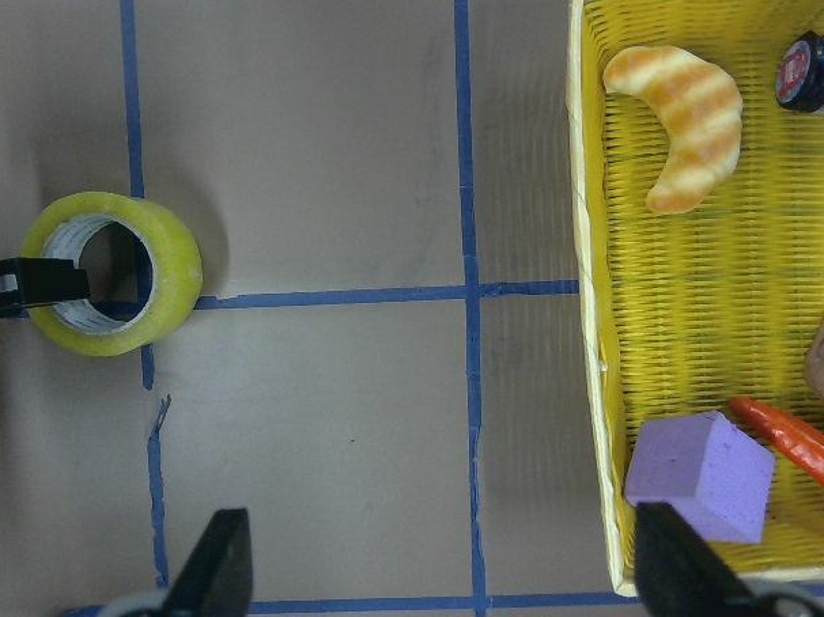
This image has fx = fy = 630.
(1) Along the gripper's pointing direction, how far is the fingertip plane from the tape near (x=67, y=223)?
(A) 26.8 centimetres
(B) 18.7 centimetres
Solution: A
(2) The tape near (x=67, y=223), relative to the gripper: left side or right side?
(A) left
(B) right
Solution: A
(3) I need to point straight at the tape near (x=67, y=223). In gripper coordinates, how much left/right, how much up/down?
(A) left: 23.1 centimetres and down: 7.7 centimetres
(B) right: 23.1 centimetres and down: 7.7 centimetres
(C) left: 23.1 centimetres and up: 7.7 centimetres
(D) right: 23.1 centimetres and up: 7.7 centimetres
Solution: C
